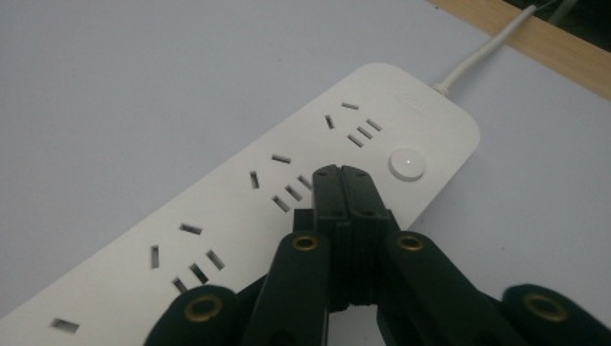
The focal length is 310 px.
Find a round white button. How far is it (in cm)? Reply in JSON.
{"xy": [407, 163], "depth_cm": 12.6}
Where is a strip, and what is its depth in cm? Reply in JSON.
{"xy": [238, 216], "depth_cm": 11.0}
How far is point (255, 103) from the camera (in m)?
0.182
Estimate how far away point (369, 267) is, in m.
0.078
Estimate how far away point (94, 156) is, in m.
0.155
